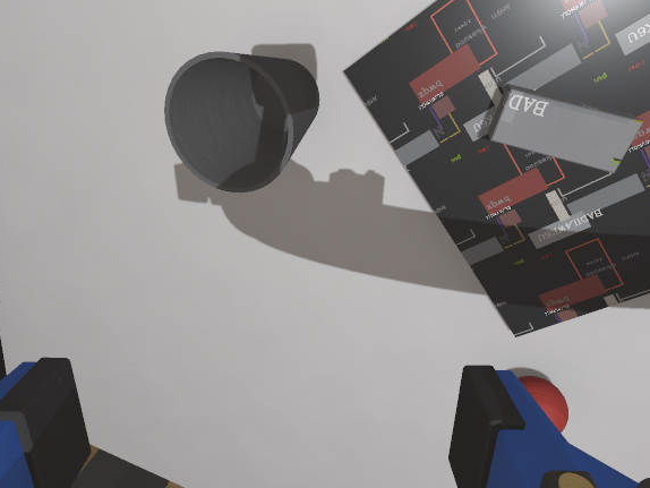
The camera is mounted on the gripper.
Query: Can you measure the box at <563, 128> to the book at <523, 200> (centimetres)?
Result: Approx. 6.1 centimeters.
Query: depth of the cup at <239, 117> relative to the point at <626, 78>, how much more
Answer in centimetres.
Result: Approx. 5.6 centimeters.
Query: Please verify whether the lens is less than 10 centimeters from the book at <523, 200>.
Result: No.
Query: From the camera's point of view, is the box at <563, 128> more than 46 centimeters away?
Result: No.
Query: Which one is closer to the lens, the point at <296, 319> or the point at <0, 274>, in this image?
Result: The point at <296, 319>.
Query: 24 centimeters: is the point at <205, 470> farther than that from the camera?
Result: Yes.
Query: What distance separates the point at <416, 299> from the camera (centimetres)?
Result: Approx. 37.4 centimeters.
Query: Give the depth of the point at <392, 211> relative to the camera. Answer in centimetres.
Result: Approx. 34.2 centimeters.
